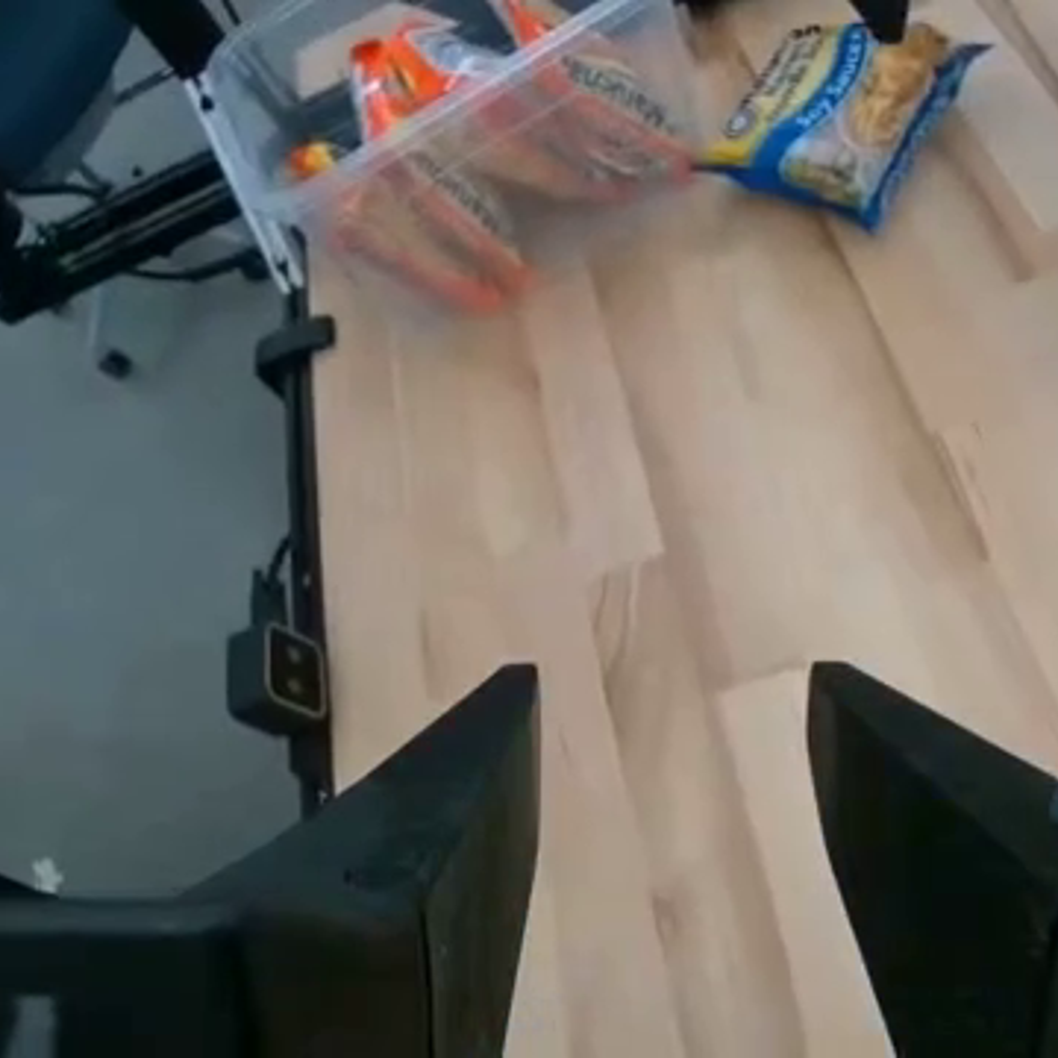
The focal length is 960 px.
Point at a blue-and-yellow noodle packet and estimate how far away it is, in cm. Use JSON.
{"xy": [847, 101], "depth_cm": 51.5}
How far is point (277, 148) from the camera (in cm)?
58.0
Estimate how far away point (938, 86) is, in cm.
51.7
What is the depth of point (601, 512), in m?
0.502
